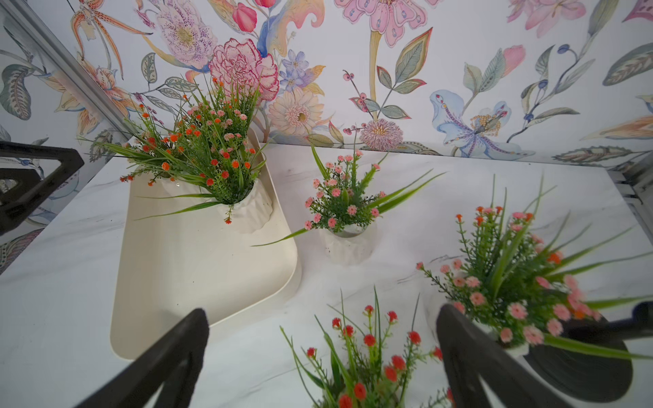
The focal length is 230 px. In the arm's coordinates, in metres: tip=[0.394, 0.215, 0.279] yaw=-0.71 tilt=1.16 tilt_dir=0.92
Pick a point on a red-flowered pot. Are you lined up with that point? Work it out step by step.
Red-flowered pot: at (364, 371)
Where the gripper would land, going straight down: (344, 374)
Gap right in the picture ≈ 0.021 m
Gap up in the picture ≈ -0.006 m
Picture right, in the arm's axes = (cos(yaw), sin(yaw)) = (cos(-0.71), sin(-0.71)) = (0.758, -0.652)
Picture up, in the arm's axes = (-sin(yaw), cos(yaw)) = (0.652, 0.758)
Move = gap right × picture right + gap up × picture up = 0.021 × (0.758, -0.652) + (-0.006) × (0.652, 0.758) = (0.012, -0.018) m
New position = tip + move = (0.394, 0.215) + (0.012, -0.018) = (0.406, 0.197) m
Distance to move = √(0.012² + (-0.018)²) = 0.022 m
Lined up (within 0.02 m)? 0.022 ≥ 0.02, so no
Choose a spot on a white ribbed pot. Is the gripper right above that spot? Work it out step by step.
White ribbed pot: at (249, 215)
Where the gripper would land, going straight down: (344, 374)
Gap right in the picture ≈ -0.144 m
Gap up in the picture ≈ 0.198 m
Picture right, in the arm's axes = (cos(yaw), sin(yaw)) = (cos(-0.71), sin(-0.71)) = (0.758, -0.652)
Picture up, in the arm's axes = (-sin(yaw), cos(yaw)) = (0.652, 0.758)
Move = gap right × picture right + gap up × picture up = -0.144 × (0.758, -0.652) + 0.198 × (0.652, 0.758) = (0.020, 0.244) m
New position = tip + move = (0.394, 0.215) + (0.020, 0.244) = (0.414, 0.459) m
Distance to move = √(0.020² + 0.244²) = 0.245 m
Lined up (within 0.02 m)? 0.245 ≥ 0.02, so no
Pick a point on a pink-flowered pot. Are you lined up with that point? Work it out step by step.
Pink-flowered pot: at (347, 243)
Where the gripper would land, going straight down: (344, 374)
Gap right in the picture ≈ 0.016 m
Gap up in the picture ≈ 0.134 m
Picture right, in the arm's axes = (cos(yaw), sin(yaw)) = (cos(-0.71), sin(-0.71)) = (0.758, -0.652)
Picture up, in the arm's axes = (-sin(yaw), cos(yaw)) = (0.652, 0.758)
Move = gap right × picture right + gap up × picture up = 0.016 × (0.758, -0.652) + 0.134 × (0.652, 0.758) = (0.099, 0.091) m
New position = tip + move = (0.394, 0.215) + (0.099, 0.091) = (0.493, 0.306) m
Distance to move = √(0.099² + 0.091²) = 0.134 m
Lined up (within 0.02 m)? 0.134 ≥ 0.02, so no
